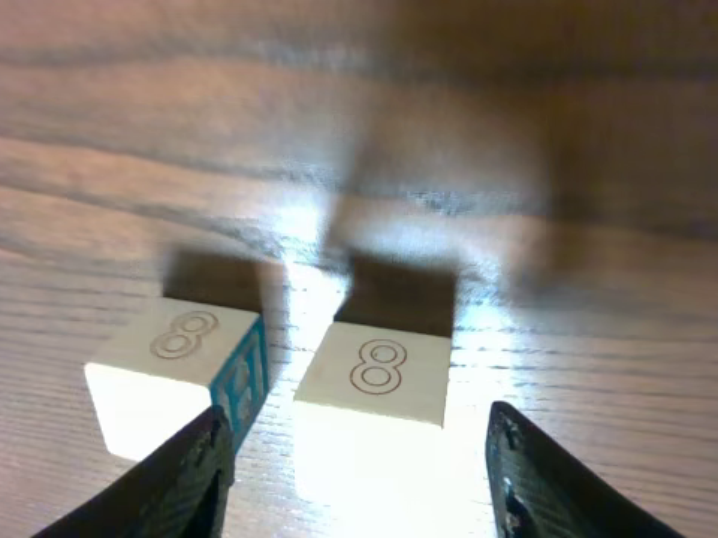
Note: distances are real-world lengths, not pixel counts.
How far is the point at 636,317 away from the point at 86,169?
0.133m

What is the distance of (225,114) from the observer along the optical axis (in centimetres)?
10.4

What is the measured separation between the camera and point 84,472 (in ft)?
0.592

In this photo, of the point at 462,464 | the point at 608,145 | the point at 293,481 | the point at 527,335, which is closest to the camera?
the point at 608,145

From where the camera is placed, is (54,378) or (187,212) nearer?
(187,212)

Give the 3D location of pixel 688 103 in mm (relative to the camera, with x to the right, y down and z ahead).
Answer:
(57, -29, 85)

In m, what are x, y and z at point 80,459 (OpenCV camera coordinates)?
(-0.104, 0.071, 0.177)

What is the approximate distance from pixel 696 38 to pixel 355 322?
0.087 meters

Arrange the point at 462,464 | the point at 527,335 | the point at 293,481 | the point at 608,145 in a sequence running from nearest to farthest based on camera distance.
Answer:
the point at 608,145 < the point at 527,335 < the point at 462,464 < the point at 293,481

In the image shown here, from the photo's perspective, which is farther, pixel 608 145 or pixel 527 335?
pixel 527 335

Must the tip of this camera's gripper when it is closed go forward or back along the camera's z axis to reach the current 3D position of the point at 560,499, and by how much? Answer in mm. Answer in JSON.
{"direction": "back", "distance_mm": 27}

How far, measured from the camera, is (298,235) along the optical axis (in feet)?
0.372

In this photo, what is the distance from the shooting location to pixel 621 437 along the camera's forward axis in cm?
11.9

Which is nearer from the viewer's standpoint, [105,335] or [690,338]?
[690,338]

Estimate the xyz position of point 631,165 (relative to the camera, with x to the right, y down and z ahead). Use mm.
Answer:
(51, -19, 91)

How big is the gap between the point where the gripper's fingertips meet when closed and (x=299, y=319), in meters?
0.039

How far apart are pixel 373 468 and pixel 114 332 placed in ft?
0.292

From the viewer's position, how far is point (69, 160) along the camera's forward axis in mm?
118

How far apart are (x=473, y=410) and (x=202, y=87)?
0.101 meters

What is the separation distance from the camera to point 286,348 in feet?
0.427

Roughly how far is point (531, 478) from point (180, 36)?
106 mm

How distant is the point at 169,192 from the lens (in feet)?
0.380

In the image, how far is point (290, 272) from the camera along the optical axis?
119 millimetres

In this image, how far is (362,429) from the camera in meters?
0.097

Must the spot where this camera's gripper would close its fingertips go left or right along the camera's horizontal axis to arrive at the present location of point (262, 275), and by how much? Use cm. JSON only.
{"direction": "left", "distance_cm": 2.2}

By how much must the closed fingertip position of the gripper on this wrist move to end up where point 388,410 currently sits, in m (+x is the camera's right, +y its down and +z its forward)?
(0.008, -0.007, 0.001)

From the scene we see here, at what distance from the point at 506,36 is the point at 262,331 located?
0.088 meters
